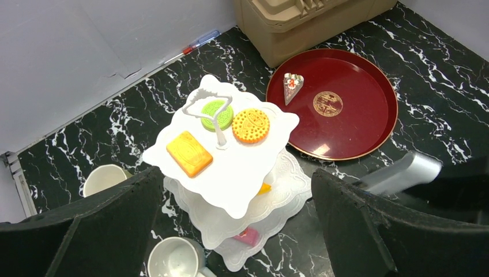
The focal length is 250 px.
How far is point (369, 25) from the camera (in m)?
0.692
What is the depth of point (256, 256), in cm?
49.6
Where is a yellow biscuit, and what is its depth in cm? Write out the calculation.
Pixel: (188, 152)
Opposite edges: (177, 164), (201, 144)
Size in the image = sqrt((201 - 177)**2 + (164 - 144)**2) = 31 px
Actual size ~ 3.8 cm
Distance = focal length * actual size / size in the image = 250 * 3.8 / 31 = 30.6 cm
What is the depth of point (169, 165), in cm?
30.4
